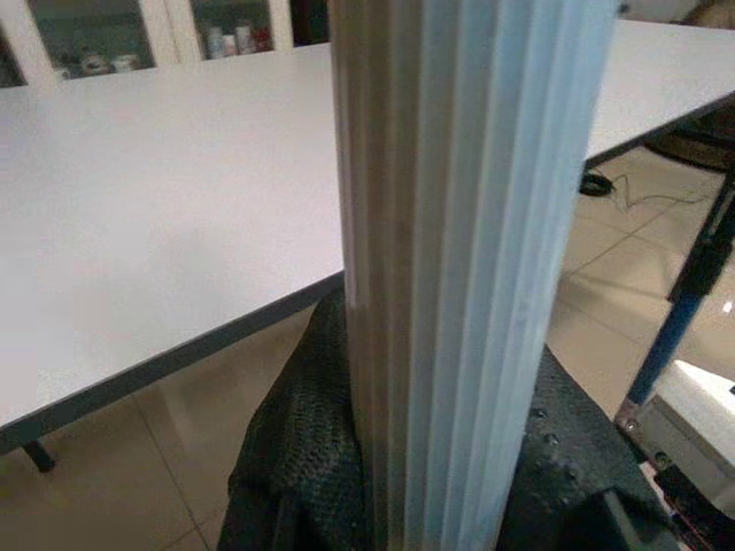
(1) From this vantage point, how far off is the spot at [32, 434]? I need it in meters.
Solution: 0.22 m
(2) What depth does the camera see the spot at [121, 369] at? I need it in meters.
Solution: 0.24 m
(3) Checking: how far is the spot at [118, 315] from my camera right now? I need it in meters.
Solution: 0.28 m
(4) Length of the straight line joining the spot at [118, 315] and the spot at [121, 369]? I need it in meters.
Solution: 0.05 m
(5) How far away does the spot at [177, 331] sit from the point where this was shot? I need it in meters.
Solution: 0.26 m
